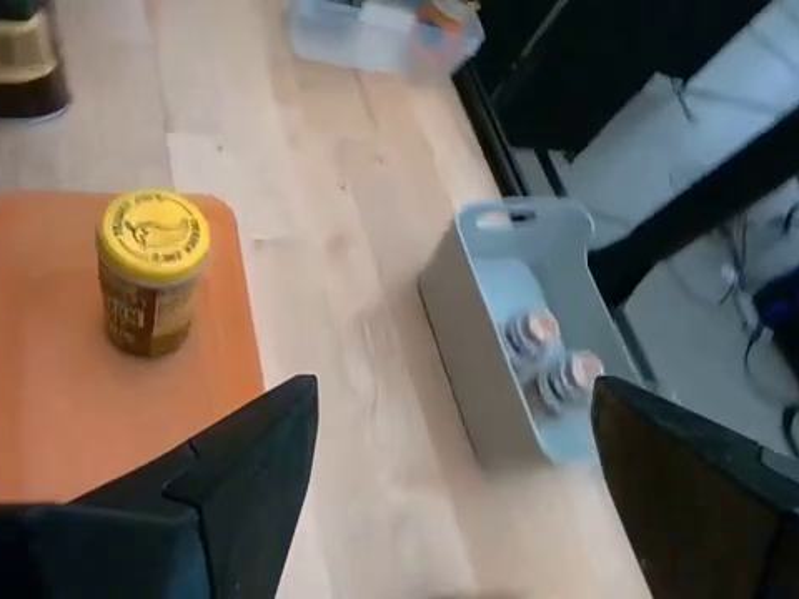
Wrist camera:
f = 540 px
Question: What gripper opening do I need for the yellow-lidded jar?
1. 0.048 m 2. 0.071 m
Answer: 1

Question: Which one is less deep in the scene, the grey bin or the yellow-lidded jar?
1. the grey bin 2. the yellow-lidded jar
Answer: 2

